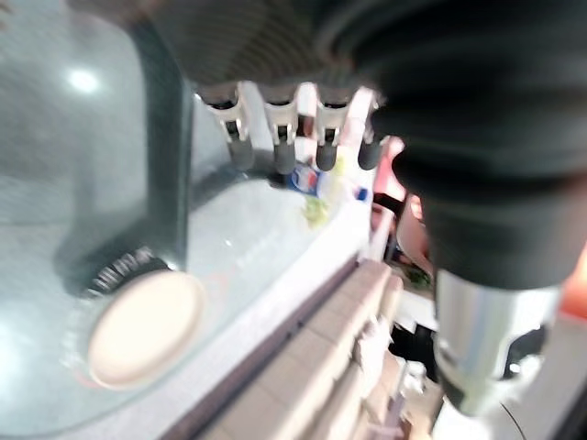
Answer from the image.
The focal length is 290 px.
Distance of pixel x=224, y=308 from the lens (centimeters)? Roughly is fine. 64 cm
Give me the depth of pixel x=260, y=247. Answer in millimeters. 689 mm
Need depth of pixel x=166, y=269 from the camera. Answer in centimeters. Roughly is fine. 47 cm
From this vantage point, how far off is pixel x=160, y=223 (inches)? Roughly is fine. 17 in
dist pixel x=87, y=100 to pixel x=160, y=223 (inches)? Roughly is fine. 7 in
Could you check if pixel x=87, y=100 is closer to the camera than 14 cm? no
